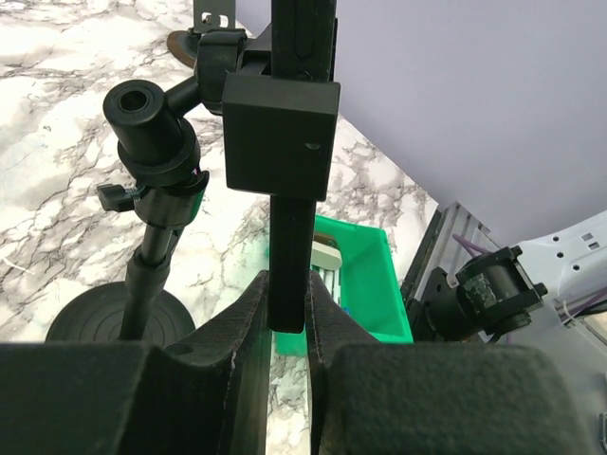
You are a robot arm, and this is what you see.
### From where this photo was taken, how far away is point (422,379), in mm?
That's 32 millimeters.

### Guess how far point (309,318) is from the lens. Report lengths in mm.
Estimated at 94 millimeters.

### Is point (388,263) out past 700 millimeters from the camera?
No.

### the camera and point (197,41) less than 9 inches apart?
No.

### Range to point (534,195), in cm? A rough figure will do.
Its depth is about 66 centimeters.

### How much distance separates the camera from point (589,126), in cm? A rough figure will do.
Point (589,126) sits about 57 centimeters away.

